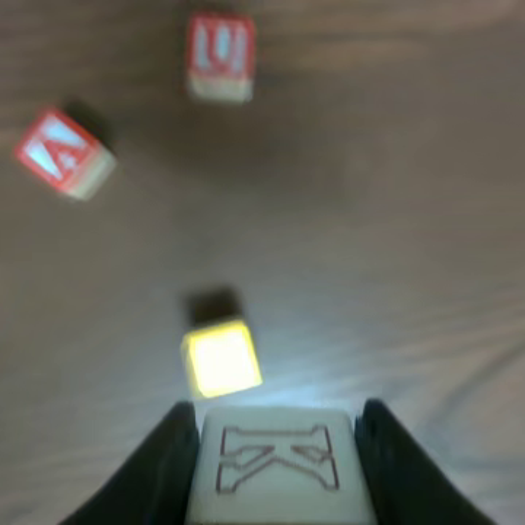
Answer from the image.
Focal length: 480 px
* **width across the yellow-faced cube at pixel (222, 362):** 33 millimeters
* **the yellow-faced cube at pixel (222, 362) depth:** 231 millimeters
